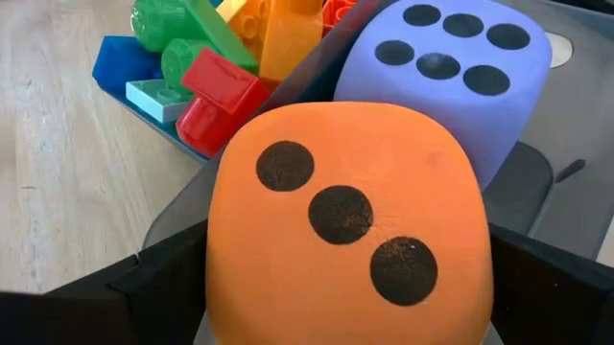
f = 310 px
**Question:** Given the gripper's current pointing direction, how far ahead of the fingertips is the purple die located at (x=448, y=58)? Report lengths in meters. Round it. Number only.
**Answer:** 0.04

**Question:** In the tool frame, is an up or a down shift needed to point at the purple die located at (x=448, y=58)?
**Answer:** up

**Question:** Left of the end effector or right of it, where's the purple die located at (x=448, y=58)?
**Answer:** right

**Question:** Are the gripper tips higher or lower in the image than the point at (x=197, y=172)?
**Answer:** lower

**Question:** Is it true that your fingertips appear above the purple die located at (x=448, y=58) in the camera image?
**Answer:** no

